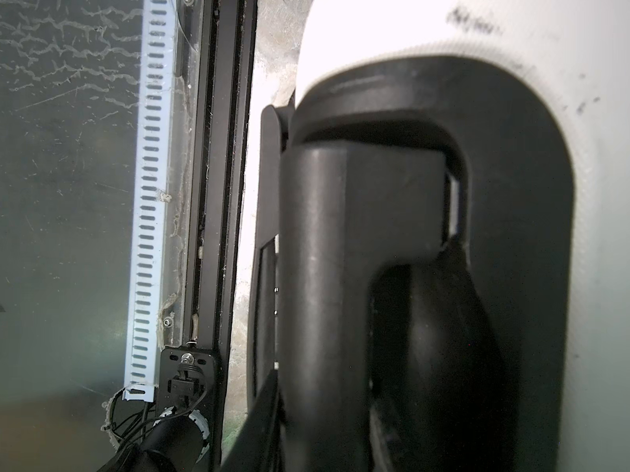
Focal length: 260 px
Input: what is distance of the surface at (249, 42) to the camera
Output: 302 mm
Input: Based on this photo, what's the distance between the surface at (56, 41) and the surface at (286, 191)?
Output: 436 mm
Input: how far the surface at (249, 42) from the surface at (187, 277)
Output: 270 mm
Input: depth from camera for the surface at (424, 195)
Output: 68 mm
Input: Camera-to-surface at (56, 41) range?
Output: 315 mm
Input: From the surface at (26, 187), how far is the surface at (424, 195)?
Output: 467 mm
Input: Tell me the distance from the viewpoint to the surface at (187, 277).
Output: 330 mm
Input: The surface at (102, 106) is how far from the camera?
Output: 317 mm
